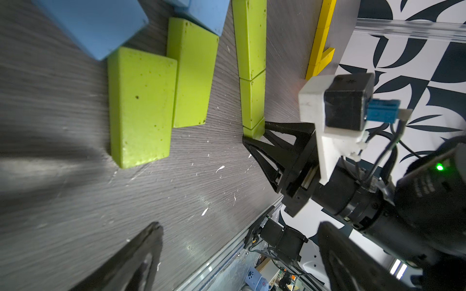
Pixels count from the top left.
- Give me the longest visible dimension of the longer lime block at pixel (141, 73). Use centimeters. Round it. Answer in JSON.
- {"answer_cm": 6}
